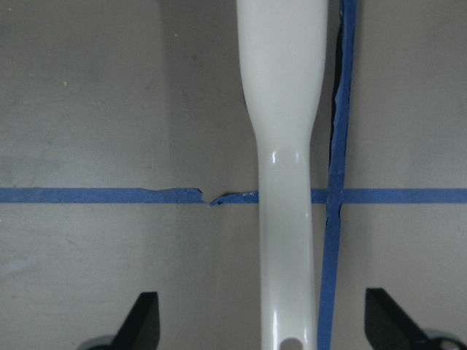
Prompt: Before grasping, in my camera's picture, do I need to go up or down to point straight at the brush handle at <287, 181>?
Response: up

Prompt: Find the distance between the brush handle at <287, 181> and the camera. In inches, please.
Response: about 5.8 in

Prompt: Which way is the brush handle at <287, 181>, left or right of the gripper jaws?
Response: right

